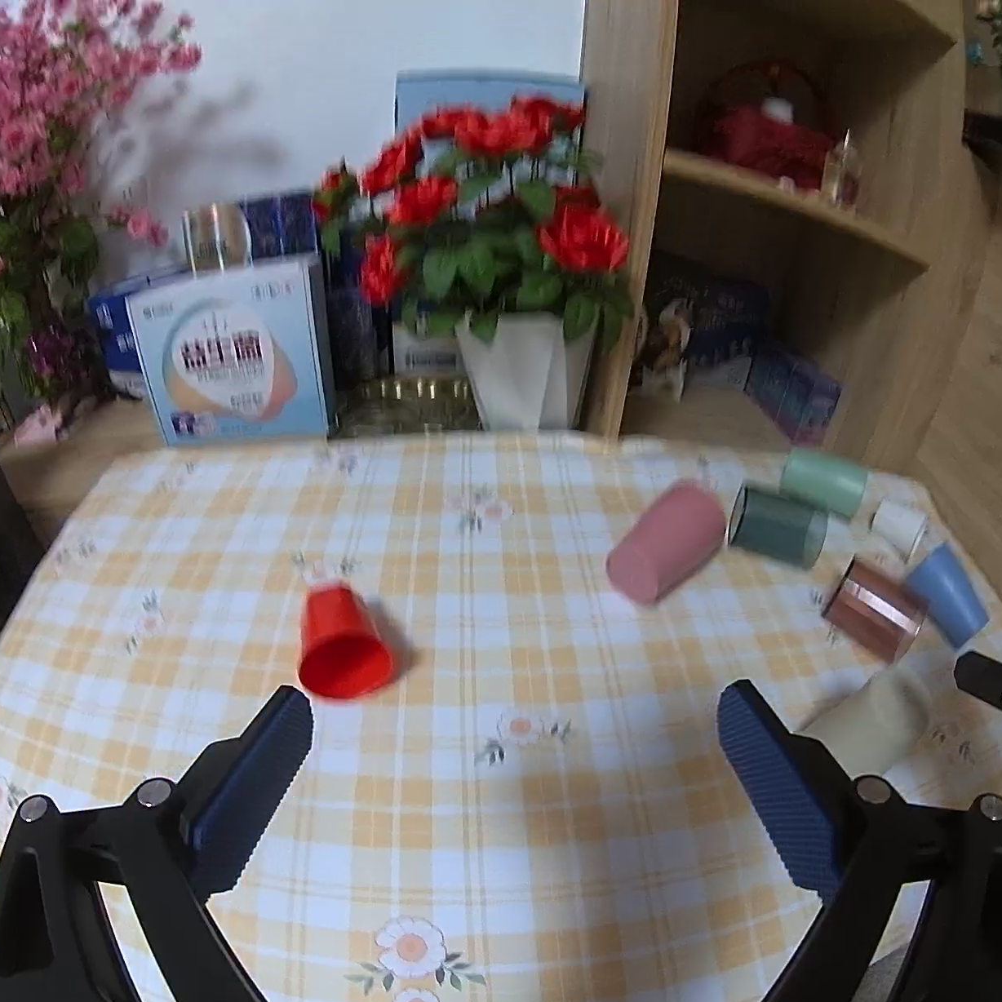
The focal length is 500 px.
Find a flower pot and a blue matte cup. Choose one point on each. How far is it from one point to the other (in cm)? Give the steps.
Flower pot: at (525, 377), depth ≈ 53.7 cm
Blue matte cup: at (938, 579), depth ≈ 39.3 cm
Offset in the image plane ≈ 49.5 cm
Depth offset = 53.7 - 39.3 = 14.4 cm
Distance = √(offset in the image plane² + depth offset²) = √(49.5² + 14.4²) = 51.6 cm
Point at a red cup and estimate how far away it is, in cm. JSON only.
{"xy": [344, 661], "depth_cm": 34.7}
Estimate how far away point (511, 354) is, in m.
0.511
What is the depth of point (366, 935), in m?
0.211
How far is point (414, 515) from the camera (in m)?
0.485
